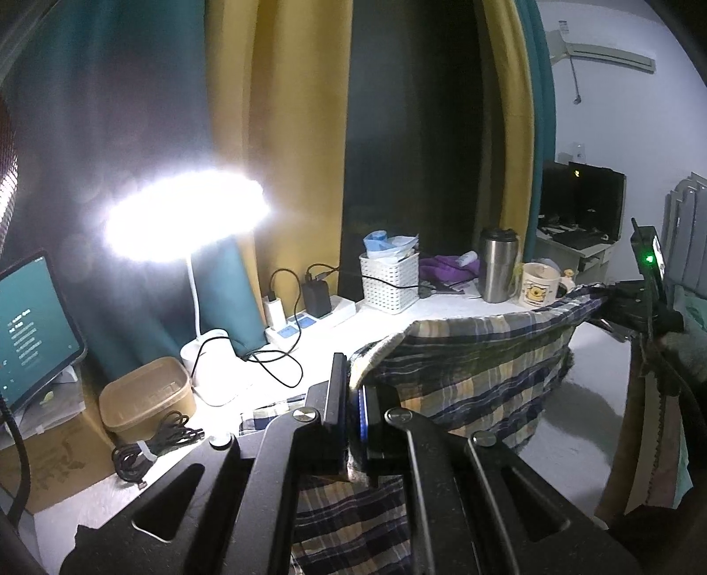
Q: Depth check: which is nearer the camera, pixel x=521, y=275 or pixel x=216, y=381?
A: pixel x=216, y=381
Q: How far does pixel x=372, y=251 sit from pixel x=217, y=243 (cm)?
A: roughly 28.8 cm
Q: How much distance separates the camera from pixel x=372, y=251 (cm)?
A: roughly 51.0 cm
Q: Estimate the distance between the camera and pixel x=544, y=207. Use cm.
A: roughly 111.6 cm
Q: Is distance camera to pixel x=298, y=123 smaller than 20 cm? Answer yes or no.
A: no
Q: What's the distance to pixel x=217, y=243 from the camera position (cm)?
A: roughly 31.9 cm
Q: Need depth of pixel x=159, y=405 from the camera. Use cm.
A: roughly 28.2 cm
